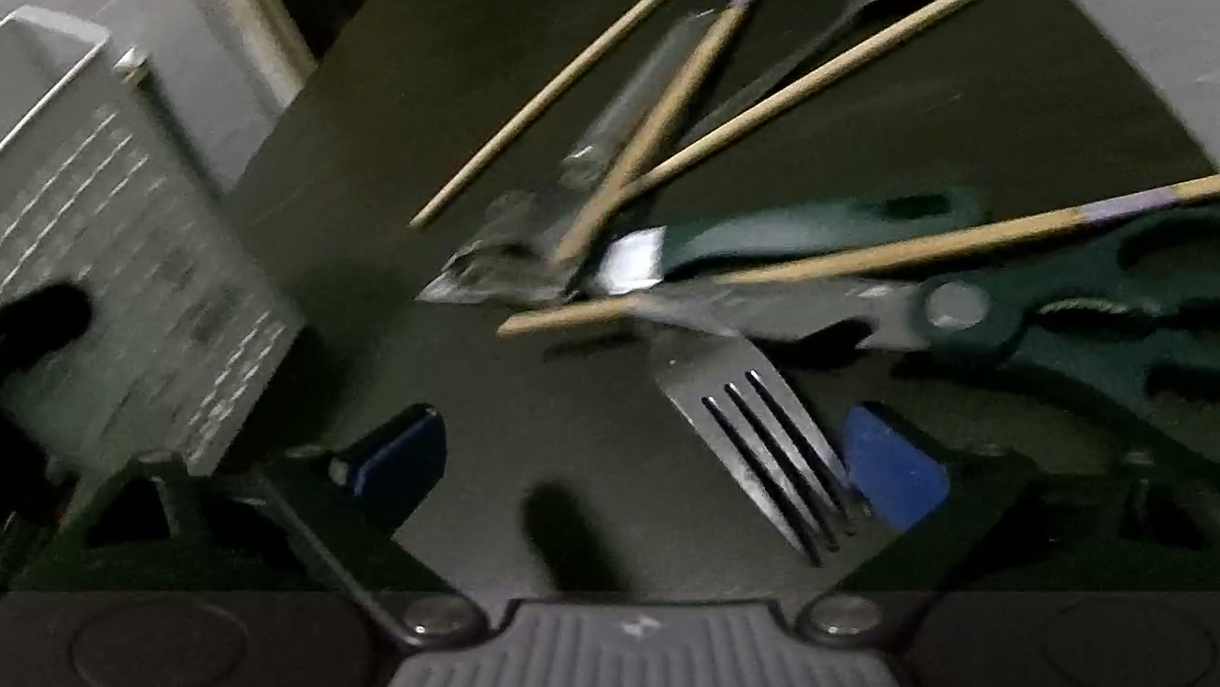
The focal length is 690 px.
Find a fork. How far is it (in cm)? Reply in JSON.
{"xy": [730, 392], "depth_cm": 18.0}
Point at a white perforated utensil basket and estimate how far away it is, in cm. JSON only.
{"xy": [71, 143], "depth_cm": 16.4}
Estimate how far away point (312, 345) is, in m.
0.259
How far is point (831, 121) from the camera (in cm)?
25.8
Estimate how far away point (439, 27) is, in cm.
46.6
